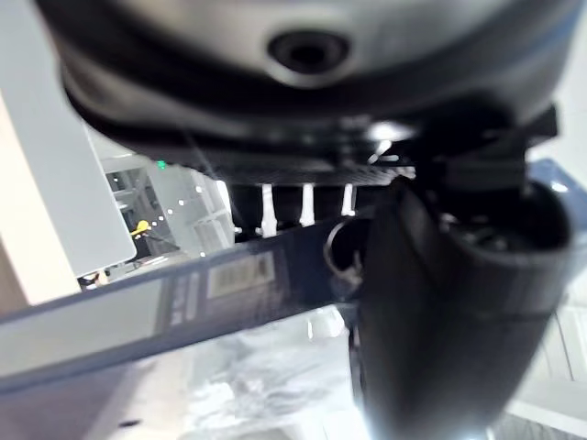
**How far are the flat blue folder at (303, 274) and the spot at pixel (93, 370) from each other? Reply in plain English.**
They're about 6.5 cm apart.

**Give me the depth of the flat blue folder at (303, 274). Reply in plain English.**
That's 7.9 cm.

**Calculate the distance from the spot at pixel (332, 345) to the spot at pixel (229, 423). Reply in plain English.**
I get 8.0 cm.

